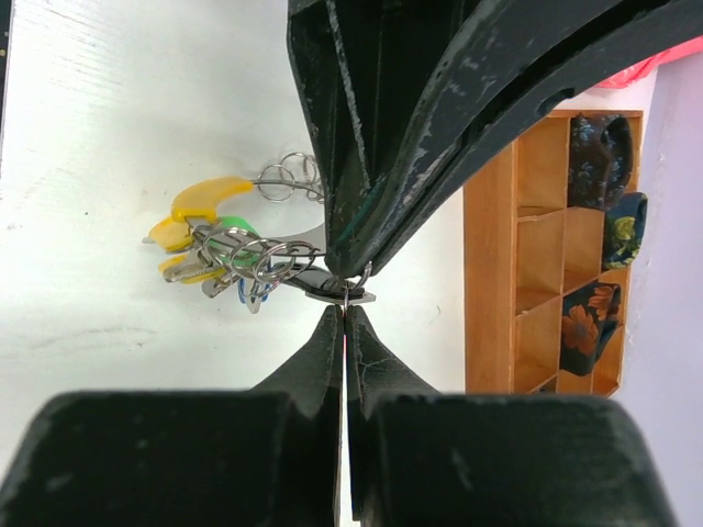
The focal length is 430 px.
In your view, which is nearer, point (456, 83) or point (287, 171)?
point (456, 83)

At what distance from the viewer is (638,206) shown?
46.1cm

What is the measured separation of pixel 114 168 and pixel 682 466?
730 millimetres

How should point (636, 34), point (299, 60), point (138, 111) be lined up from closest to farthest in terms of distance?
point (636, 34) → point (299, 60) → point (138, 111)

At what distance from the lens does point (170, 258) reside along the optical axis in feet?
0.745

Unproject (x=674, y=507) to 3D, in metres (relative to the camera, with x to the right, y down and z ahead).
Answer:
(0.431, 0.323, 0.567)

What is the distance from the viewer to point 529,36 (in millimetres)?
72

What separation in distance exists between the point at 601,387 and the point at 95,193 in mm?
587

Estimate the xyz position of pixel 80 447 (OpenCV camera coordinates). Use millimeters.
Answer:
(-20, 13, 31)

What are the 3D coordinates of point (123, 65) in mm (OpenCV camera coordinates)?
(-108, -95, 201)

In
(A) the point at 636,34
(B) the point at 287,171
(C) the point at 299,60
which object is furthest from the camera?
(B) the point at 287,171

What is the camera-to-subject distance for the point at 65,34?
7.32 inches

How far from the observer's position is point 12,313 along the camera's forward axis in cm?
19.0

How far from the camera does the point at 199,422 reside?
1.28 inches

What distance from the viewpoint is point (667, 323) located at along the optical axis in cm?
58.4

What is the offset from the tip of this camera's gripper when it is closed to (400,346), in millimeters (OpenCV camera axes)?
(42, 50, 203)

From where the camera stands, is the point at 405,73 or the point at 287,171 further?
the point at 287,171

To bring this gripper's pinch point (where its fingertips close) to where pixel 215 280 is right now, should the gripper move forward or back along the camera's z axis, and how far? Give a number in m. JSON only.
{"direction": "forward", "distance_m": 0.037}

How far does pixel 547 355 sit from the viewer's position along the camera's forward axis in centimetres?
43.7

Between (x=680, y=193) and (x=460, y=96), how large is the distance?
663 millimetres

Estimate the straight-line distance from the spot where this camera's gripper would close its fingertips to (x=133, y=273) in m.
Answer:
0.130

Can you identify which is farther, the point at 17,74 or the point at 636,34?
the point at 17,74

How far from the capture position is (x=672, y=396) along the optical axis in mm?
575

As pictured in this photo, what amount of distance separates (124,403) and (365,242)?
0.312 feet

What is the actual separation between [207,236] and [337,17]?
10.8 centimetres

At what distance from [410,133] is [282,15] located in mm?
199

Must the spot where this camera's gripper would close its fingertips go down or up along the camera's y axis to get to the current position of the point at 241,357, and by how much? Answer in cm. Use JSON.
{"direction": "down", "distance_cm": 4.0}
